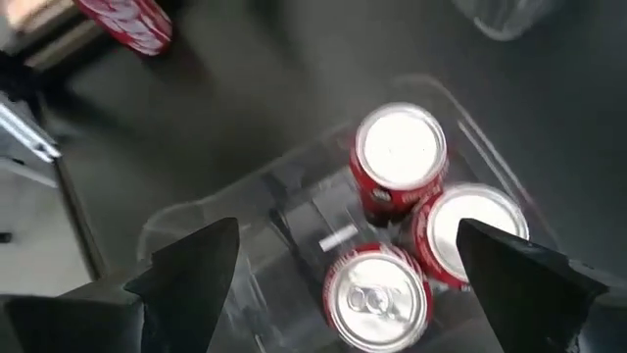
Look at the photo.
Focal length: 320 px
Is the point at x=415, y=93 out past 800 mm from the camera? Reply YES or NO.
NO
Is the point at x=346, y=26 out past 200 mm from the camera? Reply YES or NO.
YES
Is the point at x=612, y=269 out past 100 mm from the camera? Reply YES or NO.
YES
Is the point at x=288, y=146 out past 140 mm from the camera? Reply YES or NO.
YES
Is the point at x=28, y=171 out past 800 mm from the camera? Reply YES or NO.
YES
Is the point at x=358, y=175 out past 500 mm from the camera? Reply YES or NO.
NO
